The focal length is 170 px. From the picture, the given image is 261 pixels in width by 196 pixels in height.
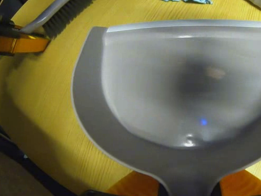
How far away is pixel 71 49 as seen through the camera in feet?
0.867

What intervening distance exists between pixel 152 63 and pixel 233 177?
0.451 feet

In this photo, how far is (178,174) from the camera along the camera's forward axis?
4.11 inches

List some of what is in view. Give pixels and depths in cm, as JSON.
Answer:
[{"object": "grey plastic dustpan", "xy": [186, 89], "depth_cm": 15.1}]

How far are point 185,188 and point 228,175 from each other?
3.2cm

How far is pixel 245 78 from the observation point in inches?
5.10

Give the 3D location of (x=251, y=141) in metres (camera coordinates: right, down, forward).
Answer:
(0.091, 0.043, 0.103)

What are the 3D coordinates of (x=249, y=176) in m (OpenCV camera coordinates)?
(0.073, 0.064, 0.081)

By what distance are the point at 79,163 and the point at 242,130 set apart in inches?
8.06

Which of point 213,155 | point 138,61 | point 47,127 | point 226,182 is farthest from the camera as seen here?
point 47,127

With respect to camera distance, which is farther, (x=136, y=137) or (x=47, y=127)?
(x=47, y=127)

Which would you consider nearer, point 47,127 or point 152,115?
point 152,115

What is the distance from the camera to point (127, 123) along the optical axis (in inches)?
6.47

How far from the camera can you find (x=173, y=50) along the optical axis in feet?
0.526

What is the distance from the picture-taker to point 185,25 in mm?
149

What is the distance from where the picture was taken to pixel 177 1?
22.5 centimetres

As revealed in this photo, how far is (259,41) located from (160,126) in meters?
0.143

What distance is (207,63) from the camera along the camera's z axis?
0.146 meters
